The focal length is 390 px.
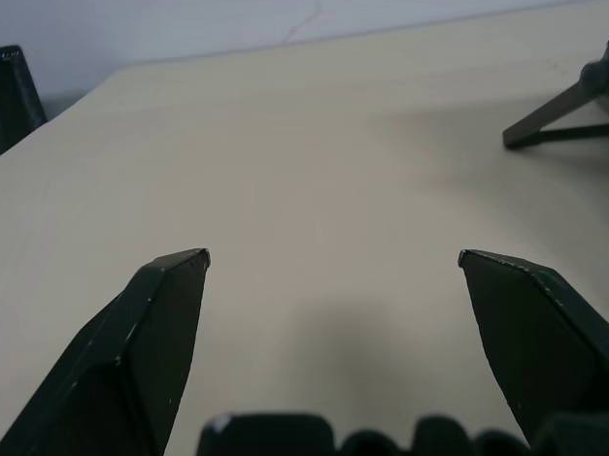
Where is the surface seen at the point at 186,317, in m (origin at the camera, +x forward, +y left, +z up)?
(0.084, 0.026, -0.020)

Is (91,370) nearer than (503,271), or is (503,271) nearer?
(91,370)

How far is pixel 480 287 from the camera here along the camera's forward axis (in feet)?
0.303

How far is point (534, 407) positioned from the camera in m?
0.071

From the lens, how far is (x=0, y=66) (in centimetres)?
62.9

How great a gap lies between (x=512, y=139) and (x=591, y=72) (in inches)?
2.68

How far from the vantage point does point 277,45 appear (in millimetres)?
603

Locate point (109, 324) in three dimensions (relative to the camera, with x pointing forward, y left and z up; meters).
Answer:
(0.063, 0.032, -0.016)

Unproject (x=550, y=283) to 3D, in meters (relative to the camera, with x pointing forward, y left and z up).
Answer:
(0.072, -0.046, -0.011)

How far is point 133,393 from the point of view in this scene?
0.201 feet

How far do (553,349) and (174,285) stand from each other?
72 millimetres

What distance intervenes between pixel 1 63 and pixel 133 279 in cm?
78.2

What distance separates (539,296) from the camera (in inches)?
2.79

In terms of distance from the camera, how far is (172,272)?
0.251ft

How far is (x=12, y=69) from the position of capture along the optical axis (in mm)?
632

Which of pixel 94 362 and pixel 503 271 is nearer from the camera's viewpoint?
pixel 94 362

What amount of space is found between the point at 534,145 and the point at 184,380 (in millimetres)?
265

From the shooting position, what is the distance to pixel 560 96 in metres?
0.209

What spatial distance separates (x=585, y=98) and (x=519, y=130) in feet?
0.169

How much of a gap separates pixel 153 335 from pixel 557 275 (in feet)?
0.252
